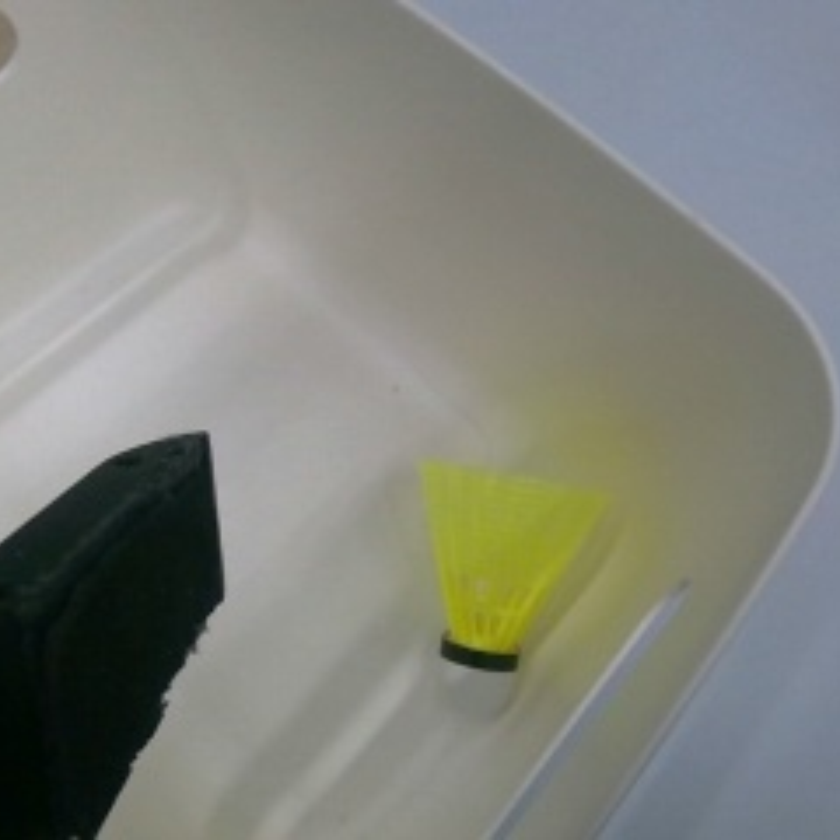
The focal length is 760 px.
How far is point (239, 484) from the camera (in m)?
0.28
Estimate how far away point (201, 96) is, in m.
0.27
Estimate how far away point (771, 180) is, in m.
0.37
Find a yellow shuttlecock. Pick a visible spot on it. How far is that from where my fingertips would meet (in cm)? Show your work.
Where the fingertips would meet: pixel (548, 470), depth ≈ 11.4 cm
Yellow shuttlecock: pixel (505, 565), depth ≈ 25.2 cm
Forward = object depth - fingertip depth = 25.2 - 11.4 = 13.8 cm
Right of the fingertips ≈ -0.2 cm
Down from the fingertips ≈ 4.0 cm
Straight-line distance = √(forward² + right² + down²) = √(13.8² + (-0.2)² + 4.0²) = 14.4 cm
